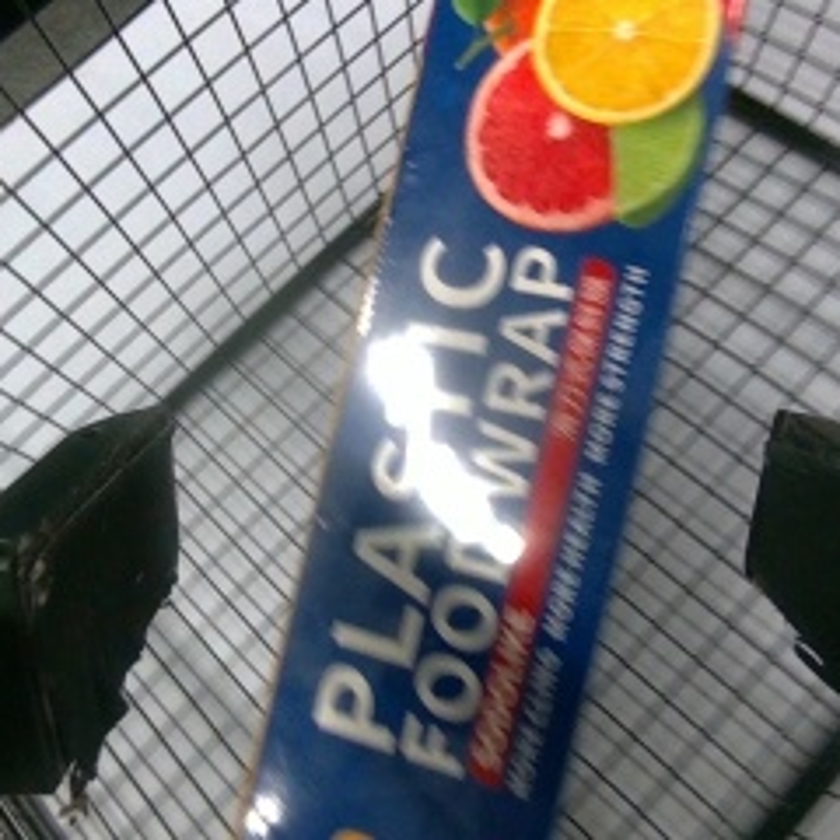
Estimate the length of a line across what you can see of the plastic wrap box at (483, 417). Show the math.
Real span ≈ 4.8 cm
Edge pixels: (347, 385), (640, 454)
Span in pixels = √((640 - 347)² + (454 - 385)²) = 301 px
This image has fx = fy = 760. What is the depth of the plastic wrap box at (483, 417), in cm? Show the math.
Depth = focal length × real span / span in pixels = 760 × 4.8 / 301 = 12.1 cm
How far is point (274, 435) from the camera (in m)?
0.24
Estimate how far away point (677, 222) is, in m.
0.12
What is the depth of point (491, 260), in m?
0.12
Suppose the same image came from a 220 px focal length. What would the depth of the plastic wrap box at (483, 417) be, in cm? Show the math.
Depth = focal length × real span / span in pixels = 220 × 4.8 / 301 = 3.5 cm
